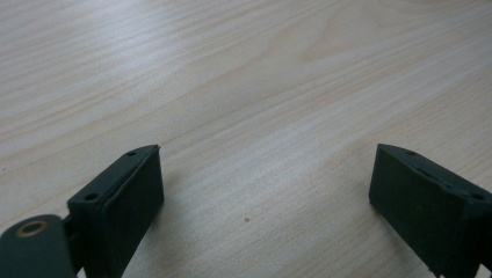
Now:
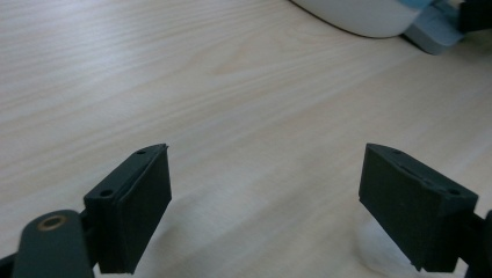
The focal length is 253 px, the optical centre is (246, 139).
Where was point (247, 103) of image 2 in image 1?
[347, 98]
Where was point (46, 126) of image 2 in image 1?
[119, 133]
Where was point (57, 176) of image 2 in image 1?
hidden
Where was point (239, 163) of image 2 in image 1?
[349, 179]
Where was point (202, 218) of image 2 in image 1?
[314, 253]
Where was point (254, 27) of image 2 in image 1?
out of view
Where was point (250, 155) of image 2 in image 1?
[361, 168]
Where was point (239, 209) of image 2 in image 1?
[359, 242]
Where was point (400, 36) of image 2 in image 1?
out of view
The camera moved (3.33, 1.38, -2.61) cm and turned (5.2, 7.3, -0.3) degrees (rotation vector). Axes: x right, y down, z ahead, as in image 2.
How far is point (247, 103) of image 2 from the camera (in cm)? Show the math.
In image 1: (347, 98)
Lens distortion: small
With the camera's turn undone = (347, 98) rotated by (-5.2, -7.3, 0.3) degrees = (311, 123)
Disparity in x = 311 - 247 = 64 px
Pixels from centre = 311 - 246 = 65 px
Depth = (focal length × move right - pixels from centre × move ahead) / disparity = (253 × 3.33 - 65 × (-2.61)) / 64 = (842.49 - (-169.65)) / 64 = 1012.14 / 64 = 15.8 cm
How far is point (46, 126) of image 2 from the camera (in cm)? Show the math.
In image 1: (119, 133)
Lens distortion: small
With the camera's turn undone = (119, 133) rotated by (-5.2, -7.3, 0.3) degrees = (75, 156)
Disparity in y = 156 - 126 = 30 px
Pixels from centre = 156 - 139 = 17 px
Depth = (focal length × move down - pixels from centre × move ahead) / disparity = (253 × 1.38 - 17 × (-2.61)) / 30 = (349.14 - (-44.37)) / 30 = 393.51 / 30 = 13.1 cm
